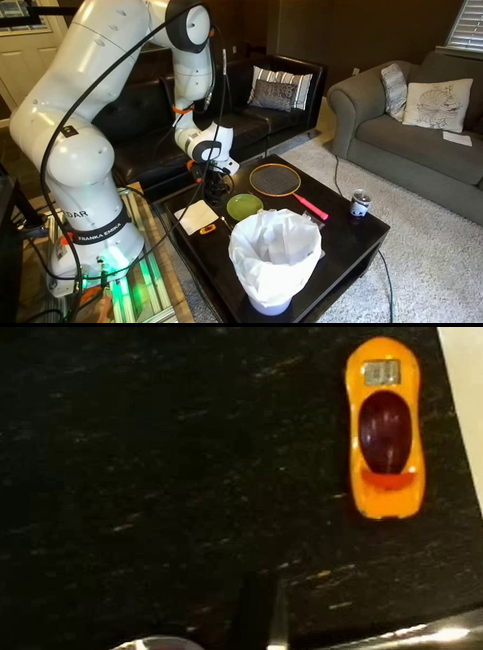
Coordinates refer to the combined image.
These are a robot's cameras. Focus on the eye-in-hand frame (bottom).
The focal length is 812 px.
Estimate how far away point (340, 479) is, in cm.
34.9
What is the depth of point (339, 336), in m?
0.340
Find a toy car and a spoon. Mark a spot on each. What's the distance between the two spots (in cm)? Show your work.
Toy car: at (383, 493), depth ≈ 33.2 cm
Spoon: at (404, 639), depth ≈ 35.8 cm
Gap across the image ≈ 6.5 cm
Depth gap = 35.8 − 33.2 = 2.6 cm
Distance = √(gap across the image² + depth gap²) = √(6.5² + 2.6²) = 7.0 cm
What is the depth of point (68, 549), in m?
0.350
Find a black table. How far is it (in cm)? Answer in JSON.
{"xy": [26, 488], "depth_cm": 34.6}
